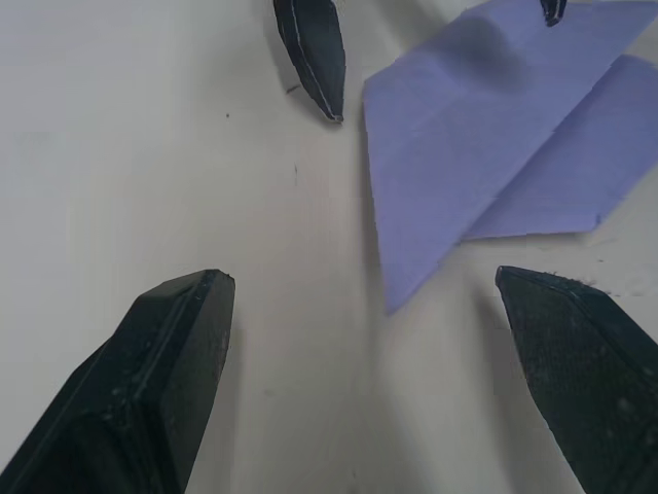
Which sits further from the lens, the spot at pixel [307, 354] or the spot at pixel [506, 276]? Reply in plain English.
The spot at pixel [307, 354] sits farther back.

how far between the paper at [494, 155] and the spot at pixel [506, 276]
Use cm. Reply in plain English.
That's roughly 4.2 cm.

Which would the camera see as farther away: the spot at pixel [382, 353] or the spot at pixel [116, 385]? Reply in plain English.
The spot at pixel [382, 353] is the farther one.

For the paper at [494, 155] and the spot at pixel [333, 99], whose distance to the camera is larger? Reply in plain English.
The spot at pixel [333, 99] is the more distant one.

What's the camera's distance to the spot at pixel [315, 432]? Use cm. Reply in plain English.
About 10.6 cm.

